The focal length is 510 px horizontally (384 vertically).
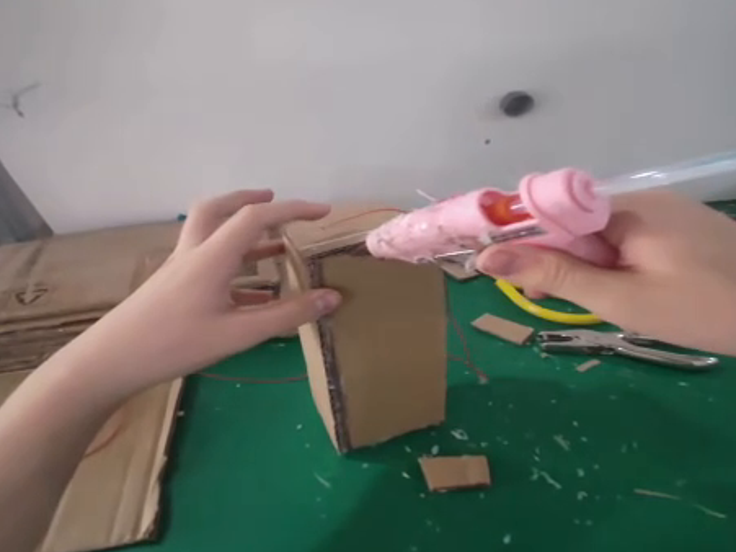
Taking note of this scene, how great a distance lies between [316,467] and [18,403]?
19.9 cm

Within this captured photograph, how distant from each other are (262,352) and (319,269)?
0.23m

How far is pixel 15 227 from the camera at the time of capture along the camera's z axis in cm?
58.8

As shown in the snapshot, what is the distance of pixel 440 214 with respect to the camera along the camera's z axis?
0.20m

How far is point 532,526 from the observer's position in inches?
12.25

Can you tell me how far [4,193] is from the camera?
556 millimetres

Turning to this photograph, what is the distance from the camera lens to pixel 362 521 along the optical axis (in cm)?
32.1

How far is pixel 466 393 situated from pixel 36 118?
1.727ft

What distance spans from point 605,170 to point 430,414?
1.531 feet

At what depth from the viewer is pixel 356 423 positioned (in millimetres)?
345

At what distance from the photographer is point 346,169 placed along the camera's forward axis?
0.53 meters

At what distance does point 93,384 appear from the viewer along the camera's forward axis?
8.63 inches

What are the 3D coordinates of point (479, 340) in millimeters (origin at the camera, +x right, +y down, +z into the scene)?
(97, 72, 457)

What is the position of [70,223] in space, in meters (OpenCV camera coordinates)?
(-0.344, -0.082, 0.581)

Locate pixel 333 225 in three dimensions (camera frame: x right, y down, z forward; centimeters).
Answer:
(-2.0, -4.0, 29.3)

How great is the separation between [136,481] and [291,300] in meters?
0.21

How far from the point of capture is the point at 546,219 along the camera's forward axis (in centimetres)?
17.2
